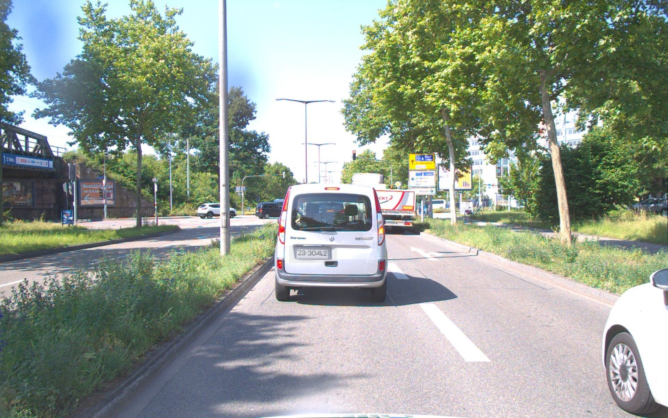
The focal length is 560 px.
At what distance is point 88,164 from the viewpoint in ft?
209

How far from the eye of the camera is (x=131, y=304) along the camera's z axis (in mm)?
5659

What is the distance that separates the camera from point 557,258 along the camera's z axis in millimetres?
13971

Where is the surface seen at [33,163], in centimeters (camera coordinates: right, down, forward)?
(-3079, -401, 5650)

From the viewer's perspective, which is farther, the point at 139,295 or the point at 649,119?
the point at 649,119

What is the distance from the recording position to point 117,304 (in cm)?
484

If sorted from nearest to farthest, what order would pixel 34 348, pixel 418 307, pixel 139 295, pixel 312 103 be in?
pixel 34 348 < pixel 139 295 < pixel 418 307 < pixel 312 103

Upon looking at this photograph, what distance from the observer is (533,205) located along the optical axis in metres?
41.2

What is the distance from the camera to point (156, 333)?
5.54 metres

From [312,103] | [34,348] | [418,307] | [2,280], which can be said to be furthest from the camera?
[312,103]

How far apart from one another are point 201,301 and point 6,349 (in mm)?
3190

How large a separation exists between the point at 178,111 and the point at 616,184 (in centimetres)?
2533

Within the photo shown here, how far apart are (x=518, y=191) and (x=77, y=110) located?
29.3 m

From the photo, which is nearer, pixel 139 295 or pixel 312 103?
pixel 139 295

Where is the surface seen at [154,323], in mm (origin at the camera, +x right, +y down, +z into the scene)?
(-1834, 1112, 5576)

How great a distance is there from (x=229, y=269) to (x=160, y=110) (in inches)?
1095

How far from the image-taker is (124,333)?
502cm

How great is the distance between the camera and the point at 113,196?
6486 cm

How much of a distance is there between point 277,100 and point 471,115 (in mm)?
25976

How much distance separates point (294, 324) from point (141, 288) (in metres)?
1.95

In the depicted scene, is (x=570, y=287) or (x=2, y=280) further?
(x=2, y=280)

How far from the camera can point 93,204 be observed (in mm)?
63540

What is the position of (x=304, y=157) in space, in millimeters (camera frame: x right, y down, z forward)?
(-3111, -4055, 50114)
